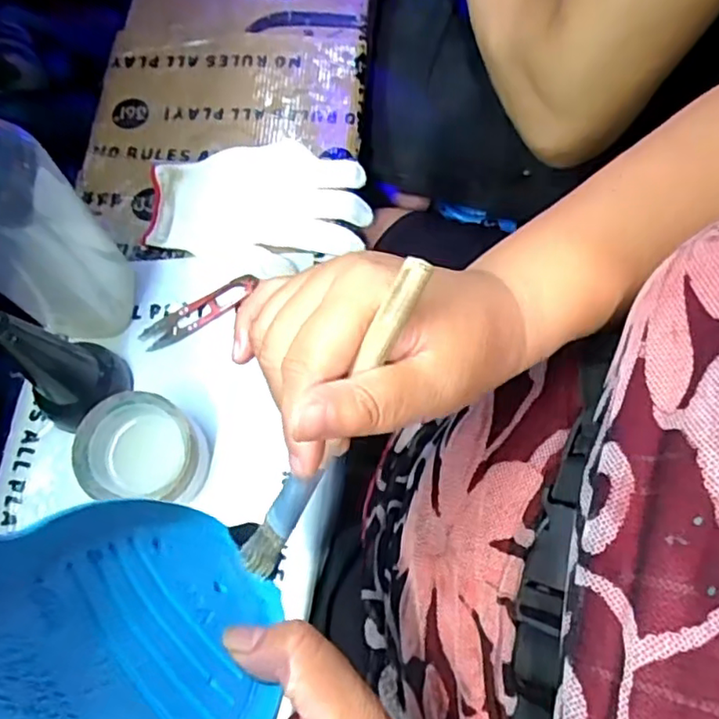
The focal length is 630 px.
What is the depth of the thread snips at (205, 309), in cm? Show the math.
Edge pixels: (144, 341), (256, 278)
True size ≈ 10.6 cm
Size in pixels = √((256 − 144)² + (341 − 278)²) = 129 px
Depth = focal length × true size / size in pixels = 630 × 10.6 / 129 = 51.8 cm
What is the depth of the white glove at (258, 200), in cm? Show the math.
Edge pixels: (144, 244), (372, 210)
True size ≈ 19.9 cm
Size in pixels = √((372 − 144)² + (244 − 210)²) = 231 px
Depth = focal length × true size / size in pixels = 630 × 19.9 / 231 = 54.3 cm
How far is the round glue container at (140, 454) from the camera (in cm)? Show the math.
Edge pixels: (71, 451), (209, 451)
True size ≈ 10.1 cm
Size in pixels = 209 − 71 = 138 px
Depth = focal length × true size / size in pixels = 630 × 10.1 / 138 = 46.1 cm
